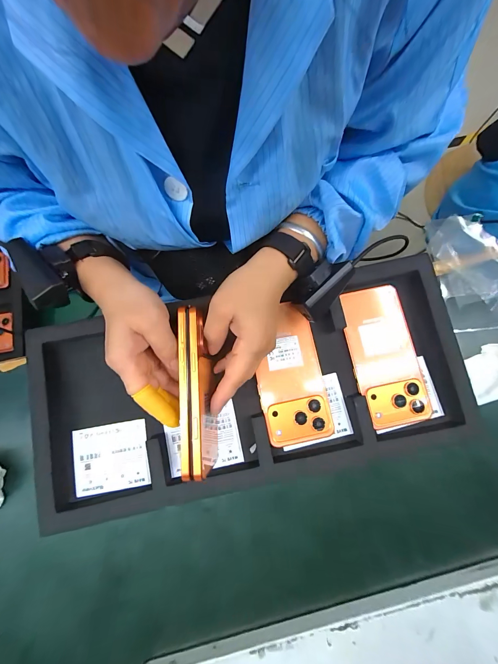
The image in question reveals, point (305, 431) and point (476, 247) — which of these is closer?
point (305, 431)

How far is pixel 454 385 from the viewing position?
316mm

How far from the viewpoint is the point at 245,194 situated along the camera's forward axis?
239mm

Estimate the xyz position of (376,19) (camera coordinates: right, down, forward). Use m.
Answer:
(0.075, -0.185, 0.163)

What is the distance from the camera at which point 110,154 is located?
0.202 metres

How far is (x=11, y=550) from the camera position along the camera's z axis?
306 mm

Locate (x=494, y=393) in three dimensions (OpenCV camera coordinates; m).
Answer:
(0.304, 0.076, 0.343)

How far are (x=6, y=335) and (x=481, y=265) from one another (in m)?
0.803

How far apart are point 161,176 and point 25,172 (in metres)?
0.130

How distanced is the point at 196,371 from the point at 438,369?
11.03 inches

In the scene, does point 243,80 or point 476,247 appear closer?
point 243,80

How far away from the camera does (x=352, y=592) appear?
29.6cm

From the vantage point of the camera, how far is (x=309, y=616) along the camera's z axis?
0.956 feet

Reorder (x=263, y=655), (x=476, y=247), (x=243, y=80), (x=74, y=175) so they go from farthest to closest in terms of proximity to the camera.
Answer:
1. (x=476, y=247)
2. (x=263, y=655)
3. (x=74, y=175)
4. (x=243, y=80)

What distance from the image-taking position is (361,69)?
0.186 m

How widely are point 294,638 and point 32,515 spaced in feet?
1.014

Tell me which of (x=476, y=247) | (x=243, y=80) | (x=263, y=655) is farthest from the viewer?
(x=476, y=247)

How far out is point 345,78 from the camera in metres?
0.186

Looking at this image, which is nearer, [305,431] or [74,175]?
[74,175]

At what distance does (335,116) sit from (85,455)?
40.7 centimetres

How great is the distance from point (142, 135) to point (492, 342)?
0.434 m

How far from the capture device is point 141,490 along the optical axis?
296 mm

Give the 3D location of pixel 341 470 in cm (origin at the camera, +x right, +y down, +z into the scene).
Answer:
(10.6, 15.9, 31.8)
